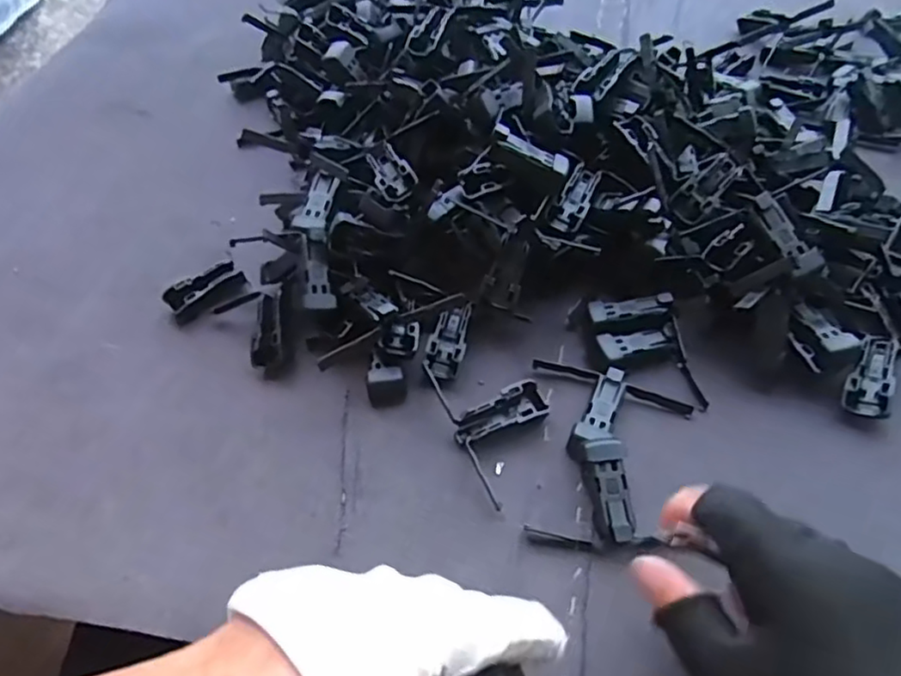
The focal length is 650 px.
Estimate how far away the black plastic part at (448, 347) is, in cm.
36.1
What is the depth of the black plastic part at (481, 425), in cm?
33.7
